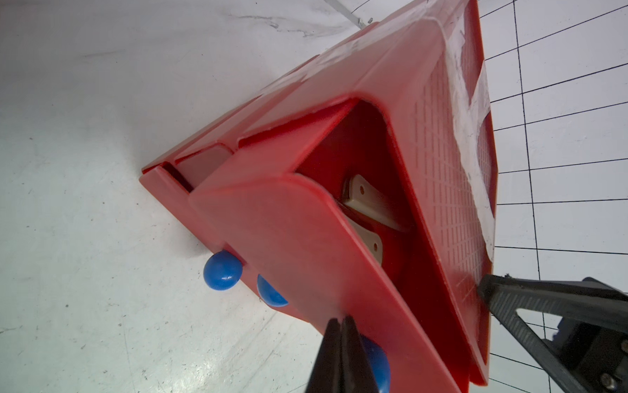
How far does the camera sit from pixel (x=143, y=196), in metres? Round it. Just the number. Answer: 0.21
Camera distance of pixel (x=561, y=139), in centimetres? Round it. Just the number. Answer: 38
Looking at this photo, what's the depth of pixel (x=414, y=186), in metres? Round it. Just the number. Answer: 0.07
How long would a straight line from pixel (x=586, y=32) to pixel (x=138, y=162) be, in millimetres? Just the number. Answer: 644
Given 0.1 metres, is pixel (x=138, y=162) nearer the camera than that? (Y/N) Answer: N
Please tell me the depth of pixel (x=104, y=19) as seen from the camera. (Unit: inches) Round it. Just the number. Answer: 8
